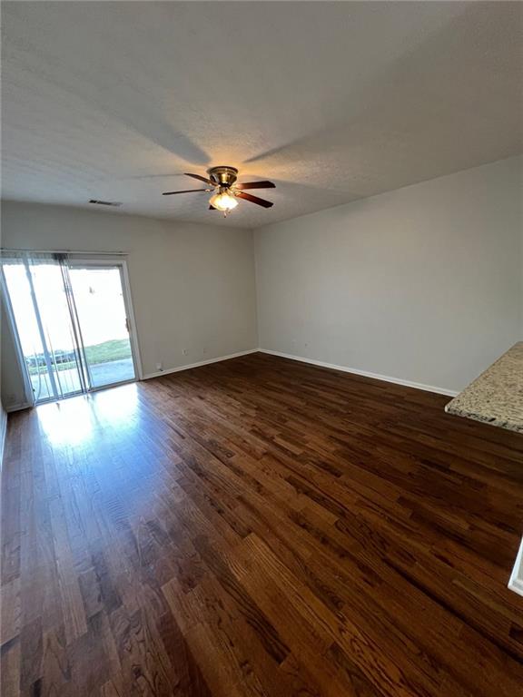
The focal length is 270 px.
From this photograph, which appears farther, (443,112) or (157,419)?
(157,419)

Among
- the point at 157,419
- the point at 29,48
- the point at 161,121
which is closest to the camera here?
the point at 29,48

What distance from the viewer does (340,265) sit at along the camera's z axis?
4359 mm

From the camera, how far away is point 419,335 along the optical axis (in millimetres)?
3654

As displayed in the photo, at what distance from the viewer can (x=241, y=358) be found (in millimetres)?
5887

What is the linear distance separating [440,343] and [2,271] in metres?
5.67

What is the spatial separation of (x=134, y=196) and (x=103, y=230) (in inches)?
41.9

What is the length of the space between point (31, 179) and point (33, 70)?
1.74 meters

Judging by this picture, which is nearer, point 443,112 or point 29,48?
point 29,48

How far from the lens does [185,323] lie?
512 cm

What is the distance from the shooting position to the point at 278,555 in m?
1.53

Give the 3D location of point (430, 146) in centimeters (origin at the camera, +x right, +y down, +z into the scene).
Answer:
(151, -180, 238)

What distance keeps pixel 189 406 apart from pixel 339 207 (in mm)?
3750

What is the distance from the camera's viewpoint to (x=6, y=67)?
1.37 meters

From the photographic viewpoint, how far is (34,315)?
365 centimetres

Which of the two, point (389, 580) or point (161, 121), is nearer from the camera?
point (389, 580)

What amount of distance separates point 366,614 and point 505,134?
354 cm

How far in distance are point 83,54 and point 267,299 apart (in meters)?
4.69

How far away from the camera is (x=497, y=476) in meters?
2.04

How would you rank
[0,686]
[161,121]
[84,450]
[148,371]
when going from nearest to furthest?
[0,686], [161,121], [84,450], [148,371]

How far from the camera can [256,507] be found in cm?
188

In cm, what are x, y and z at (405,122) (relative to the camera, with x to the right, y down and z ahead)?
(107, -168, 198)

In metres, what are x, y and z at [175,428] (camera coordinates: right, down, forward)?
(-0.96, 0.90, 3.00)
